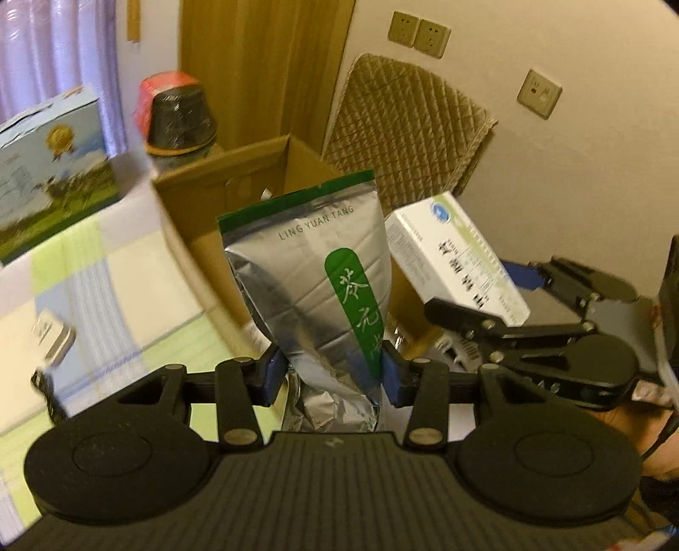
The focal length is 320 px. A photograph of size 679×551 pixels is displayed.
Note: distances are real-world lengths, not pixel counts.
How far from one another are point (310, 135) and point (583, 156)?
0.80 m

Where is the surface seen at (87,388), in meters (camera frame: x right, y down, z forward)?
(-0.293, 0.141, 0.272)

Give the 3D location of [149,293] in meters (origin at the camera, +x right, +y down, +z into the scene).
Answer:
(-0.245, 0.032, 0.371)

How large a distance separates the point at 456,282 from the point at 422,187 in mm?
618

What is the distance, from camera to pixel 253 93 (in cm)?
69.0

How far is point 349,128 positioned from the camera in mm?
829

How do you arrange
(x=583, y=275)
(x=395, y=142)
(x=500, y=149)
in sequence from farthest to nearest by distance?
1. (x=395, y=142)
2. (x=500, y=149)
3. (x=583, y=275)

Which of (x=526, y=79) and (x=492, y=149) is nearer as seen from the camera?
(x=526, y=79)

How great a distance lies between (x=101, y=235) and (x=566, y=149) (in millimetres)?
908

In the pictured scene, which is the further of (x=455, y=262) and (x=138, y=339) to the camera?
(x=138, y=339)

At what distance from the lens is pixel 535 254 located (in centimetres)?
68.8

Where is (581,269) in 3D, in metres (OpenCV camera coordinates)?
(0.192, 0.000, 0.190)

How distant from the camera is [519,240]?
2.322ft

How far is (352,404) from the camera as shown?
11.9 cm

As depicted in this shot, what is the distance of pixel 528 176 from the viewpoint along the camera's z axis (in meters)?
0.61

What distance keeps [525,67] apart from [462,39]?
0.527 ft

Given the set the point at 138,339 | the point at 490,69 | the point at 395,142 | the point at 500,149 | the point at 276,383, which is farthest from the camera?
the point at 395,142

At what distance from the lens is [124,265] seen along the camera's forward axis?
1.272 feet

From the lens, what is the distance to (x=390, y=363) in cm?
11.5

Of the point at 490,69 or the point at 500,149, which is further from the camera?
the point at 500,149

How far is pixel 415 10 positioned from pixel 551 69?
14.27 inches

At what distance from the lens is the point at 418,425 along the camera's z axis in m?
0.07

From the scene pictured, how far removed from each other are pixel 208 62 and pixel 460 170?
0.61m
